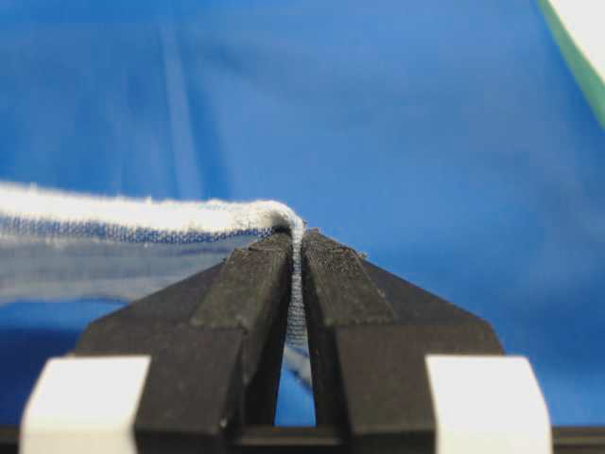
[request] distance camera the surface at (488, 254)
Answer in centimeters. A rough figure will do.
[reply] 30 centimeters.
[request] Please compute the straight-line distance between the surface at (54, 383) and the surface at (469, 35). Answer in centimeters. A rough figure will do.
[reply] 36 centimeters.
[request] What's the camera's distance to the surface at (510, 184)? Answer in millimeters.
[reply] 323 millimeters.
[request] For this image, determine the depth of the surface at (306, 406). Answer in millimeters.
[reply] 260 millimeters.
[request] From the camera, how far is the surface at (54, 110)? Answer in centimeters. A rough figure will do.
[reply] 33 centimeters.
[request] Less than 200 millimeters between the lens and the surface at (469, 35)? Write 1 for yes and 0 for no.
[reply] 0
